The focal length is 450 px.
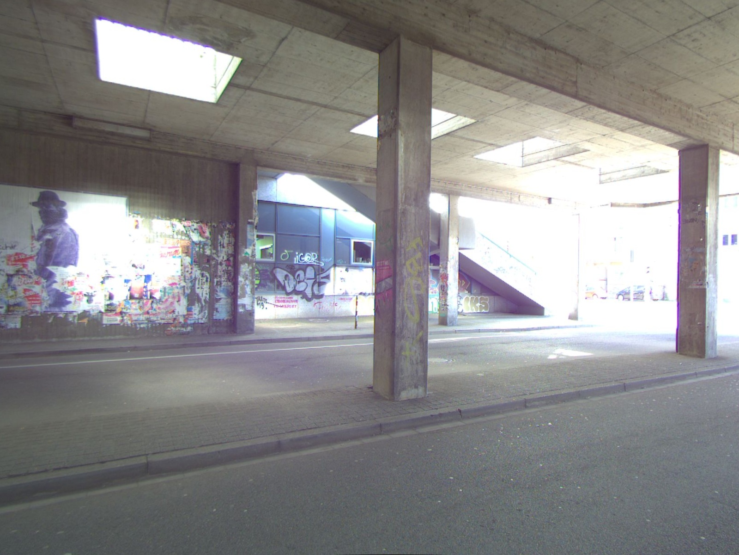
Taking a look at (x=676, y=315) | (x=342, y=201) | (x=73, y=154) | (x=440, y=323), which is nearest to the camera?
(x=676, y=315)

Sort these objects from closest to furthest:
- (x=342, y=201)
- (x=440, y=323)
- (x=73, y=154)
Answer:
1. (x=73, y=154)
2. (x=440, y=323)
3. (x=342, y=201)

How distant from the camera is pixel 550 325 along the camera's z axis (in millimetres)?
16473

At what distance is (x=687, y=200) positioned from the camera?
8.86m

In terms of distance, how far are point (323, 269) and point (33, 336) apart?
9154 millimetres

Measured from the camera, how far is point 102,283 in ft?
36.7

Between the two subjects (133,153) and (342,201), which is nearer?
(133,153)

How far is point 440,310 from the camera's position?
15989 mm

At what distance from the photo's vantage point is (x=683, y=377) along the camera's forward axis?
23.0ft

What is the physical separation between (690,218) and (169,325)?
12.1 metres

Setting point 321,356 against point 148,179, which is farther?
point 148,179

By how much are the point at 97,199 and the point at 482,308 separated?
16.0 meters

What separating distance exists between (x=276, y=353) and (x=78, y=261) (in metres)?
5.40

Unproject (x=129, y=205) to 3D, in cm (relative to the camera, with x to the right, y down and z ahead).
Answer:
(-583, -167, 1143)

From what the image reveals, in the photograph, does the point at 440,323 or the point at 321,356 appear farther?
the point at 440,323

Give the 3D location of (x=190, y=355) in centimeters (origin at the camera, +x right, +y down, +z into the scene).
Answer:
(-348, 147, 910)

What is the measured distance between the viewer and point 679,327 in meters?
8.89

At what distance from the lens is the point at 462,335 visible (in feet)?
41.5

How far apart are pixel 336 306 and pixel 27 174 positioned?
1019cm

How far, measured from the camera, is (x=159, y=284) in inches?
462

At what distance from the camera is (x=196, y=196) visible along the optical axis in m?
12.1

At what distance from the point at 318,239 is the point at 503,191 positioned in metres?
7.27

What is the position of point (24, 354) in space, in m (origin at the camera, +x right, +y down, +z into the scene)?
(-6.82, 1.46, 9.41)
